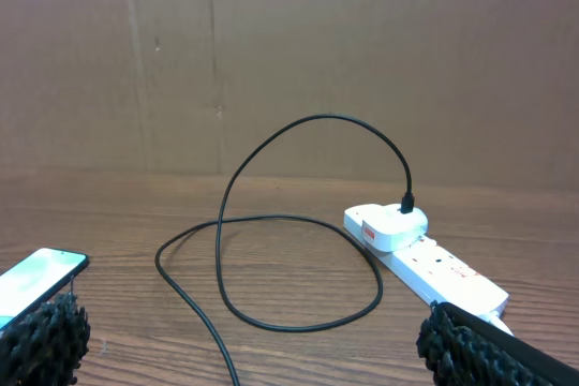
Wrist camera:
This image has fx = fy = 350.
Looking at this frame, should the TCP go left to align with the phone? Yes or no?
yes
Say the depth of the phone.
approximately 354 millimeters
